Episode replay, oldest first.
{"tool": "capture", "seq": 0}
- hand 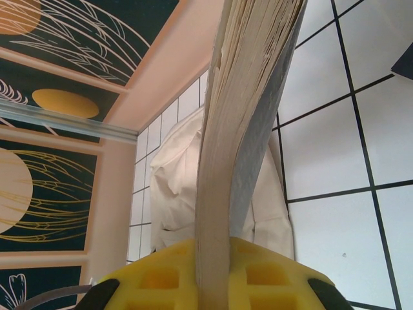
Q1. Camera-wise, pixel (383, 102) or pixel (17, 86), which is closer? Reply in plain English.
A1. Of pixel (383, 102) and pixel (17, 86), nearest the camera position is pixel (383, 102).

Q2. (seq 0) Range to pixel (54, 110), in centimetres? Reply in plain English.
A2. From the lens, pixel (54, 110) is about 78.7cm away.

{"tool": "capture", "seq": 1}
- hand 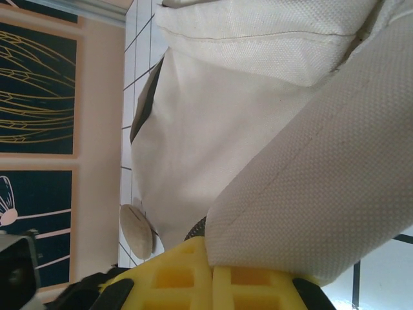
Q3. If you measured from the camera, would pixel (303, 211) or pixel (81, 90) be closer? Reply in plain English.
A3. From the camera's viewpoint, the closer of pixel (303, 211) and pixel (81, 90) is pixel (303, 211).

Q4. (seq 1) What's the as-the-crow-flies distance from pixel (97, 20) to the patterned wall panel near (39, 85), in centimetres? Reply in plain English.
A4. Measured in 3D, the distance from pixel (97, 20) to the patterned wall panel near (39, 85) is 23.6cm.

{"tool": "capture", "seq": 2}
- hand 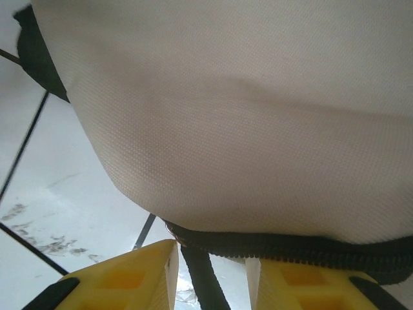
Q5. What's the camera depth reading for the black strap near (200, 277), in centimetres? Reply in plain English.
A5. The black strap near (200, 277) lies at roughly 8.5cm from the camera.

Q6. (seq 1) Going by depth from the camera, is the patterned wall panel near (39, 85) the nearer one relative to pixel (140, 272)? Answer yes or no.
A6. No

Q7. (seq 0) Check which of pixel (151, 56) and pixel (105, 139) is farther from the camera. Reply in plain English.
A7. Of pixel (151, 56) and pixel (105, 139), the camera is farther from pixel (105, 139).

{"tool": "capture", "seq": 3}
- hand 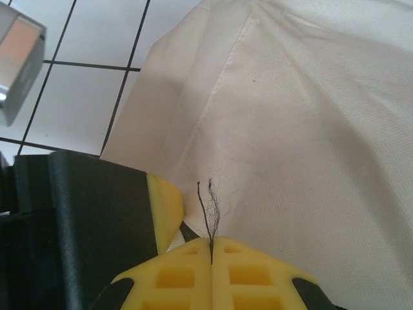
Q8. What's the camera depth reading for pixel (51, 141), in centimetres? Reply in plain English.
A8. The depth of pixel (51, 141) is 26.9cm.

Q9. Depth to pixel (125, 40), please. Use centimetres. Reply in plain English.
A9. The z-distance from the camera to pixel (125, 40) is 28.2cm.

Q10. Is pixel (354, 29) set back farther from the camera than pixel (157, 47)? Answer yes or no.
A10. No

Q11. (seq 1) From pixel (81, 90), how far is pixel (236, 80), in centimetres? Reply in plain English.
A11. The vector from pixel (81, 90) to pixel (236, 80) has a length of 61.7cm.

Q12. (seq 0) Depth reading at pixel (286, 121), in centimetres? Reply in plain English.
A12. Looking through the camera, pixel (286, 121) is about 33.1cm away.

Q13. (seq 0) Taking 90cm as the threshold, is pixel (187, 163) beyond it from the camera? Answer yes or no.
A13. No

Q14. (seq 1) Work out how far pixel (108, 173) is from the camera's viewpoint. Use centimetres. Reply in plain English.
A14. Pixel (108, 173) lies at roughly 72.0cm from the camera.

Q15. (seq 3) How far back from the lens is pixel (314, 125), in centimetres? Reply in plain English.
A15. The distance from the camera to pixel (314, 125) is 21.6cm.

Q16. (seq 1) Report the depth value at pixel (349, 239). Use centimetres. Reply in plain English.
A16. The estimated depth of pixel (349, 239) from the camera is 6.4cm.

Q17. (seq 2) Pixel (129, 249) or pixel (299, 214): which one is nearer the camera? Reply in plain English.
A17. Of the two, pixel (129, 249) and pixel (299, 214), the one nearest the camera is pixel (299, 214).

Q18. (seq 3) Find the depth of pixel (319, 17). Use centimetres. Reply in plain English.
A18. Pixel (319, 17) is at a depth of 22.7cm.

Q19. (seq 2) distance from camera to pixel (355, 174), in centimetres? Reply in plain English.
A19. From the look of it, pixel (355, 174) is 7.1cm from the camera.

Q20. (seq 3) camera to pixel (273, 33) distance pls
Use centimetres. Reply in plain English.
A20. The camera is separated from pixel (273, 33) by 23.2cm.

